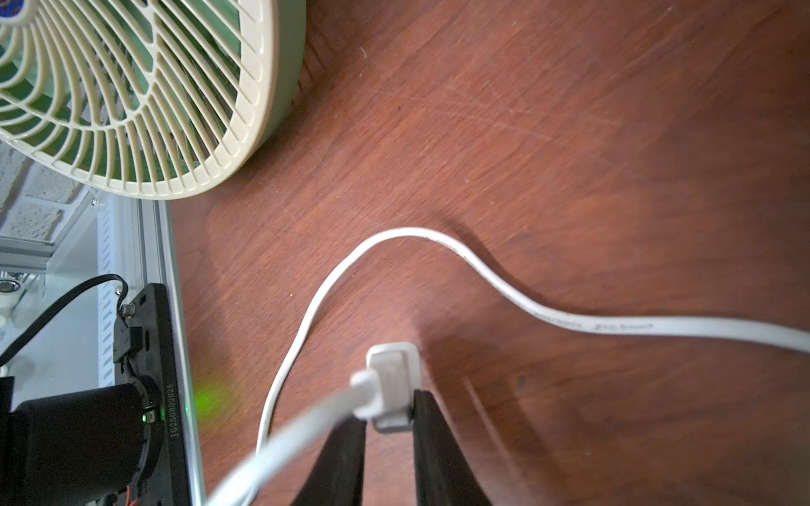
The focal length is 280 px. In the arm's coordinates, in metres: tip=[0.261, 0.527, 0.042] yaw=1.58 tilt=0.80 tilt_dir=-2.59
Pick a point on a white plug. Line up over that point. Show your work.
White plug: at (392, 385)
Where the gripper would land: (397, 413)
Gap right in the picture: about 0.004 m
Gap up in the picture: about 0.011 m
Picture right, in the arm's axes = (cos(yaw), sin(yaw)) = (cos(1.58), sin(1.58)) = (-0.009, 1.000)
Picture up, in the arm's axes = (-sin(yaw), cos(yaw)) = (-1.000, -0.009)
Move = gap right * picture right + gap up * picture up = 0.004 * (-0.009, 1.000) + 0.011 * (-1.000, -0.009) = (-0.011, 0.004) m
Target = tip + move = (0.261, 0.527) + (-0.011, 0.004) = (0.250, 0.531) m
Length of the move = sqrt((-0.011)^2 + 0.004^2) = 0.012 m
Lined up already (within 0.02 m)? 0.012 < 0.02, so yes
